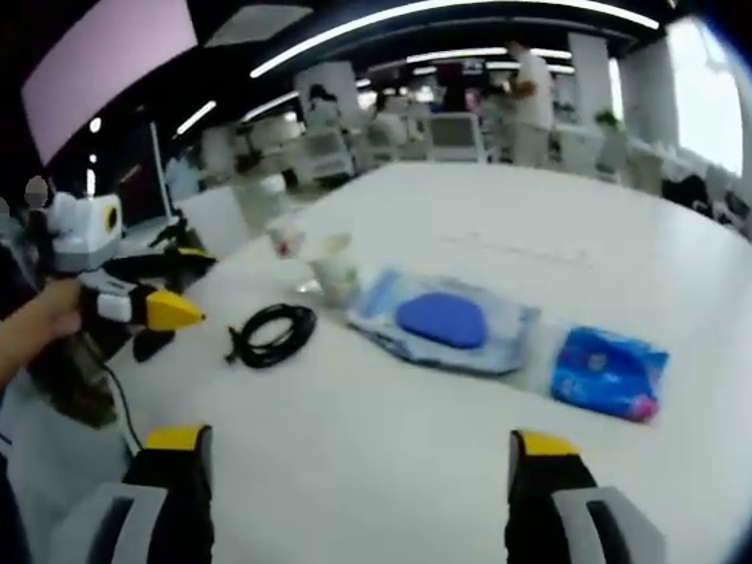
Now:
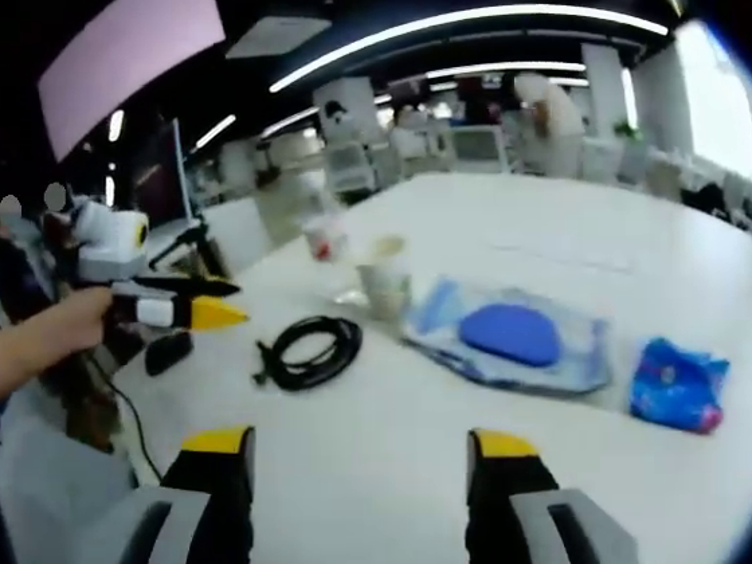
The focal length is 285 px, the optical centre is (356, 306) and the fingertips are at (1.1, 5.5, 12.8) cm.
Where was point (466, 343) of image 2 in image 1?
[401, 327]
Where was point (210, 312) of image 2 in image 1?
[165, 309]
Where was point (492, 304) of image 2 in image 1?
[429, 293]
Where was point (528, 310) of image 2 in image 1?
[461, 299]
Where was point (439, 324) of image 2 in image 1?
[380, 310]
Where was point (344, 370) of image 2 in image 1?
[300, 350]
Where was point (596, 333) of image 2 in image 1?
[524, 321]
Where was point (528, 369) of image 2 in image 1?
[453, 351]
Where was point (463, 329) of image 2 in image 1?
[400, 315]
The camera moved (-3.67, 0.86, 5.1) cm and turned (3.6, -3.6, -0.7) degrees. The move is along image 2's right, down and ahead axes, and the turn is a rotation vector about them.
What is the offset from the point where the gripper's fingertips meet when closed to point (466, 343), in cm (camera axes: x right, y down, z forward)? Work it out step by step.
Match in image 1: (401, 327)
Lens distortion: too large to triangulate
Estimated depth ≈ 26.2 cm
Right of the camera ≈ 10.8 cm
Down from the camera ≈ 3.6 cm
Offset = (right, down, depth) - fingertips = (10.8, 3.6, 26.2) - (1.1, 5.5, 12.8) = (9.7, -1.9, 13.4) cm
Would the fingertips close on that exact spot? no
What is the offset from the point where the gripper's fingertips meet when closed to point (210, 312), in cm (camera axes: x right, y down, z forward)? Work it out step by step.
Match in image 1: (165, 309)
Lens distortion: too large to triangulate
Estimated depth ≈ 18.5 cm
Right of the camera ≈ -10.5 cm
Down from the camera ≈ 0.4 cm
Offset = (right, down, depth) - fingertips = (-10.5, 0.4, 18.5) - (1.1, 5.5, 12.8) = (-11.6, -5.1, 5.7) cm
Would the fingertips close on that exact spot? no
